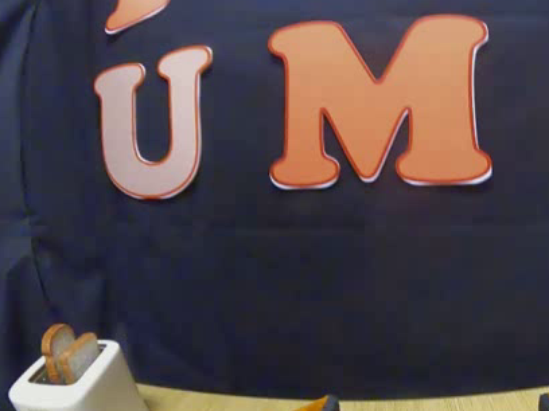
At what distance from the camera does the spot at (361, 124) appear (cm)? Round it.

69 centimetres

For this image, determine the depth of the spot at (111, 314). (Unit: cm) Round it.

99 centimetres

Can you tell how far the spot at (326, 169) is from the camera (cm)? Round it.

73 centimetres

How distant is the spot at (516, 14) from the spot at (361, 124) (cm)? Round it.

34 centimetres

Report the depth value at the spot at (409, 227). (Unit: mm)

690 millimetres

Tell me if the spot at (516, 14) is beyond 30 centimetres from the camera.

yes

